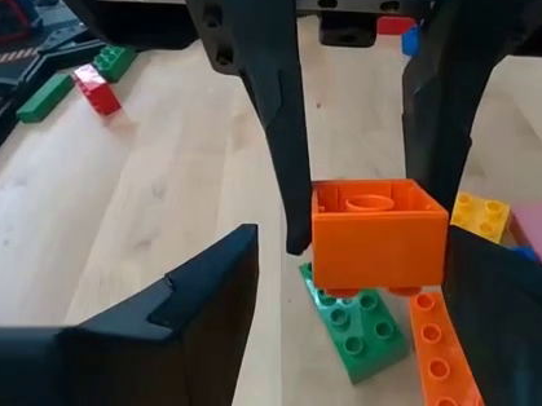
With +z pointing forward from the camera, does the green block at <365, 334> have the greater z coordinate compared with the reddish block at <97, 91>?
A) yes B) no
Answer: B
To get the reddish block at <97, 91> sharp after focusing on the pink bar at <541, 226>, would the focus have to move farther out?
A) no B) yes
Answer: B
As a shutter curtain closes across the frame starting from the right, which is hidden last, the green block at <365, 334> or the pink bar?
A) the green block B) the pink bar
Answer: A
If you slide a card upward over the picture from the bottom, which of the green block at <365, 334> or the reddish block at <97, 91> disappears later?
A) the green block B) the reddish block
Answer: B
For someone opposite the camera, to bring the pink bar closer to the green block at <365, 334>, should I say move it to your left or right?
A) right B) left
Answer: A
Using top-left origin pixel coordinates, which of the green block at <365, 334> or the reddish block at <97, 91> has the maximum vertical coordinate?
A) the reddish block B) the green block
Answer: B
